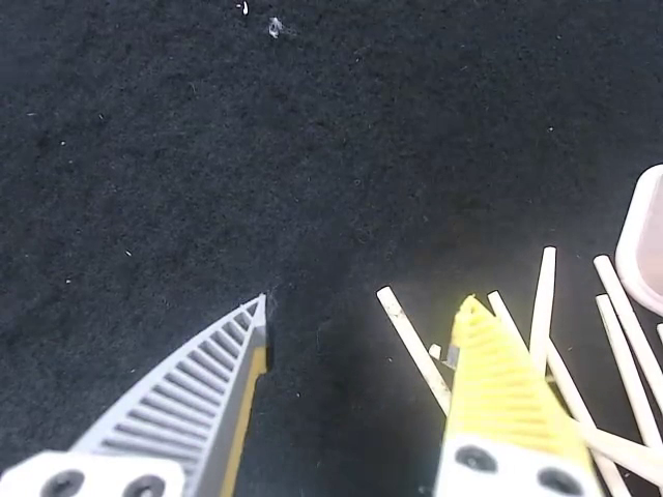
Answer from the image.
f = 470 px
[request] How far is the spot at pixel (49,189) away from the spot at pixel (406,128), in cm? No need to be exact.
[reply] approximately 15 cm
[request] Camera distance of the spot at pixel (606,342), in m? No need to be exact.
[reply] approximately 0.18 m
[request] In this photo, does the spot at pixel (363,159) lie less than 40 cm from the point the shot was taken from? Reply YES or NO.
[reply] YES
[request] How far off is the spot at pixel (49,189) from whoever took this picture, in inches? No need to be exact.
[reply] approximately 7 in
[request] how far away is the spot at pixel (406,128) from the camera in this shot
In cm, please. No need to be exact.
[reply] approximately 21 cm
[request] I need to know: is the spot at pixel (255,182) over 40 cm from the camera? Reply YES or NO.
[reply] NO
